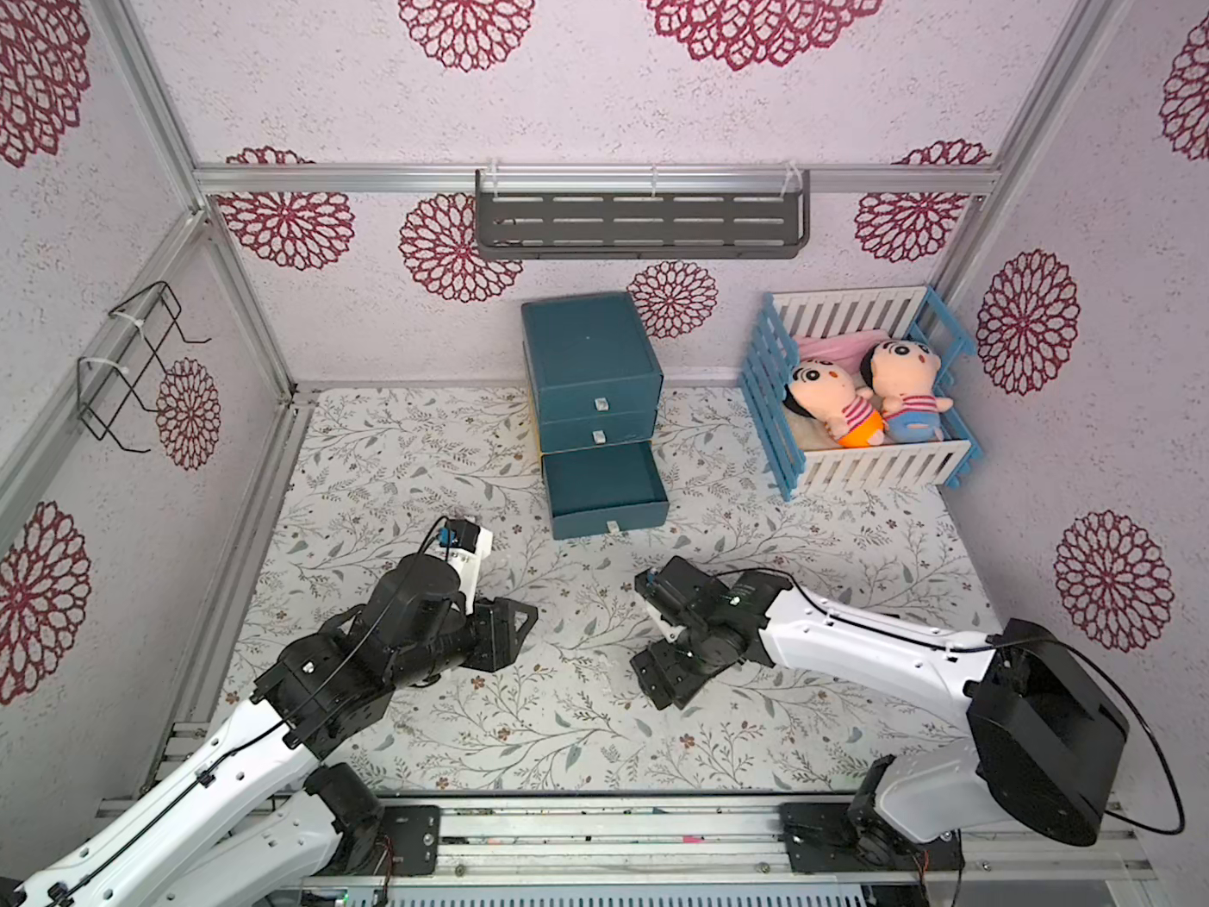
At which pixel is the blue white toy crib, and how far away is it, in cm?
(852, 386), 105.8 cm
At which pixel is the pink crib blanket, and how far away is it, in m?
(850, 348), 1.148 m
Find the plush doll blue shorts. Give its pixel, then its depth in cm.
(900, 373), 104.2 cm
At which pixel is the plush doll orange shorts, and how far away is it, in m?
(851, 414), 1.042 m
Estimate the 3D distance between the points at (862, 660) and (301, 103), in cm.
95.6
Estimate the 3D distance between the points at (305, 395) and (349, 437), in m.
0.176
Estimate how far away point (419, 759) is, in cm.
81.6
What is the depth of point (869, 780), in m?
0.700
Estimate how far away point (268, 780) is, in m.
0.471
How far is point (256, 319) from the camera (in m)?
1.134
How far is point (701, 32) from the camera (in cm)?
82.2
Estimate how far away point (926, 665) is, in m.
0.481
